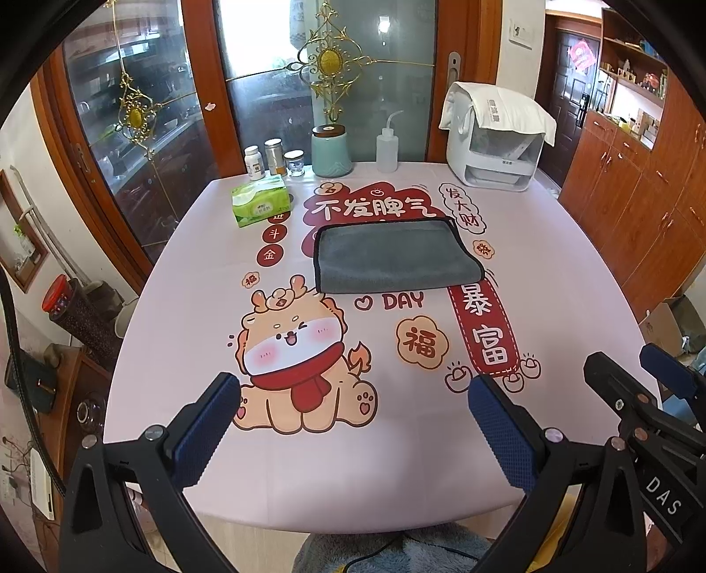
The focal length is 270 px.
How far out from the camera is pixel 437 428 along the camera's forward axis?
0.32 metres

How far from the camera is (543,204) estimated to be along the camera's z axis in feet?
2.13

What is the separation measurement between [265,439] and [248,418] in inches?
1.60

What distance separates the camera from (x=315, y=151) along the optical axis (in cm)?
65.8

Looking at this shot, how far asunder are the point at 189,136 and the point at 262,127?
0.29 meters

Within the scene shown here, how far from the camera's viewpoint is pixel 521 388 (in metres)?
0.34

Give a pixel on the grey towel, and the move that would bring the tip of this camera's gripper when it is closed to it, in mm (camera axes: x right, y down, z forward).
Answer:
(395, 256), offset (83, -113, 365)

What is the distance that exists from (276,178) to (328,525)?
68.9 centimetres

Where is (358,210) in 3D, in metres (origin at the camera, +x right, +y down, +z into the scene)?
(0.016, -0.203, 0.607)

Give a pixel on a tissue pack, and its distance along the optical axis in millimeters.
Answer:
(261, 199), 560 millimeters

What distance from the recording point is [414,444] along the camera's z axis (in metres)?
0.31

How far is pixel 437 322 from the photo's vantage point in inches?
16.60

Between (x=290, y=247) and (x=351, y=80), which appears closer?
(x=290, y=247)

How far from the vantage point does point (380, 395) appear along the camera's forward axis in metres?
0.36

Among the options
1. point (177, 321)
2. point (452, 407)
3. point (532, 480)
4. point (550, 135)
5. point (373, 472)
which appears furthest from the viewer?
point (550, 135)

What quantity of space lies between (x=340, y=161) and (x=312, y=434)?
655 millimetres

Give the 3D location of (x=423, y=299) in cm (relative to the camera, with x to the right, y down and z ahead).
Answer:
(12.3, 0.1, 45.0)

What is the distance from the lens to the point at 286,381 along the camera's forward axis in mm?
371

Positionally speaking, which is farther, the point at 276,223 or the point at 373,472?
the point at 276,223
